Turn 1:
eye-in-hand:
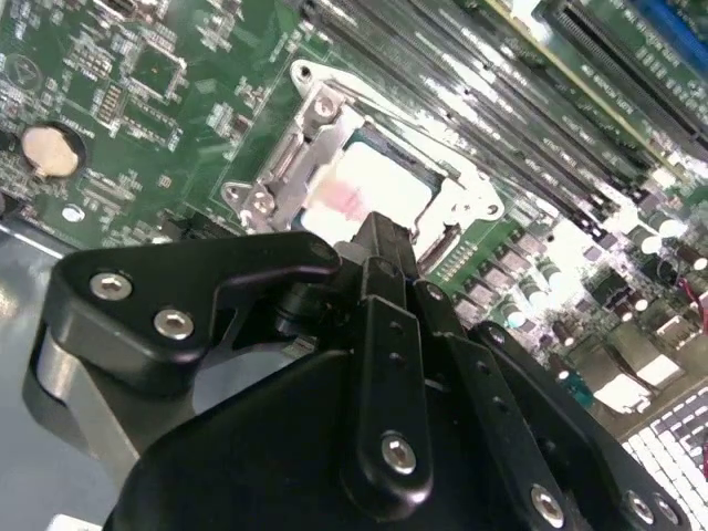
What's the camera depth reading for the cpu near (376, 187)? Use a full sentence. The depth of the cpu near (376, 187) is 6.9 in.
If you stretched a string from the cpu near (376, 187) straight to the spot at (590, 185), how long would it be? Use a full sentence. The estimated distance from the spot at (590, 185) to the cpu near (376, 187) is 3.5 in.
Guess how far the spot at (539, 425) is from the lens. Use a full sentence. In camera coordinates, the spot at (539, 425) has a depth of 3.9 in.
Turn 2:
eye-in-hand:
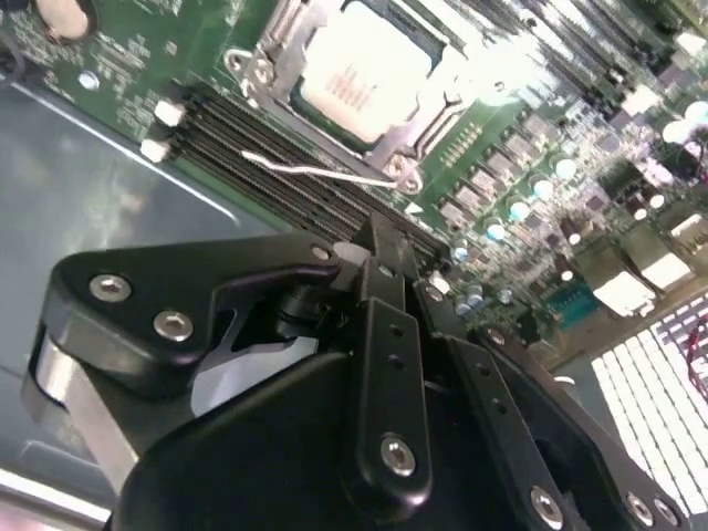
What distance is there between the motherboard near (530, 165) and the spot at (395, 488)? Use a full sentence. Between the motherboard near (530, 165) and the spot at (395, 488), the distance is 6.9 in.
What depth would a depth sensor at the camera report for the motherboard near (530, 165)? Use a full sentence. The motherboard near (530, 165) lies at roughly 7.8 in from the camera.
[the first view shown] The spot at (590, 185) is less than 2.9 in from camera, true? no
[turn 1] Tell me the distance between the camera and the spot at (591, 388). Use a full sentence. Looking through the camera, the spot at (591, 388) is about 8.2 in away.
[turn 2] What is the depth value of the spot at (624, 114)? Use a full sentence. The depth of the spot at (624, 114) is 6.4 in.
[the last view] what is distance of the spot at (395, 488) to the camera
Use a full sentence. The spot at (395, 488) appears at a camera distance of 2.3 in.
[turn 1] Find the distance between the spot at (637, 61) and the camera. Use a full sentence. The spot at (637, 61) is at a depth of 6.1 in.
